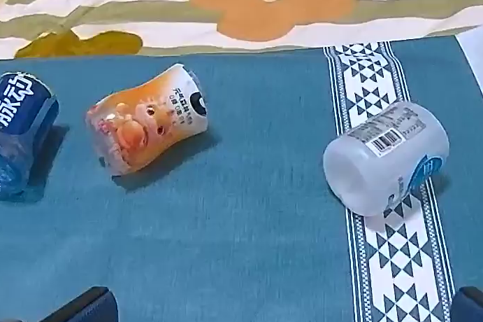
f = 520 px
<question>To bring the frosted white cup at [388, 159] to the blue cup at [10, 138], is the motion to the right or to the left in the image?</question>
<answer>left</answer>
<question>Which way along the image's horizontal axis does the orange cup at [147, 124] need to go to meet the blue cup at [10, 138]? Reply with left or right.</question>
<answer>left</answer>
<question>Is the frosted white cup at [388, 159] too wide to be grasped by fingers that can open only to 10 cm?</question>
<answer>no</answer>
